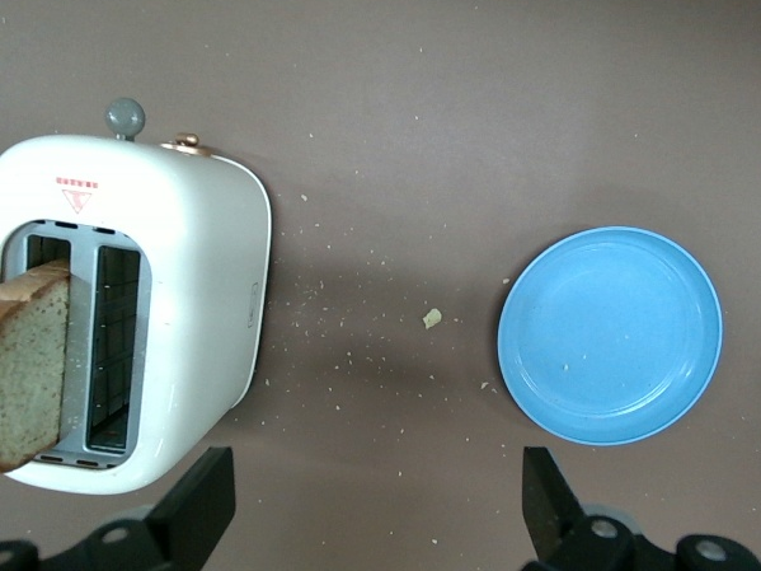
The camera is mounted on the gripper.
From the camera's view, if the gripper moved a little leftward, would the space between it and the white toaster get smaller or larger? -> Smaller.
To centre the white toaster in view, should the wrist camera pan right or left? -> Left.
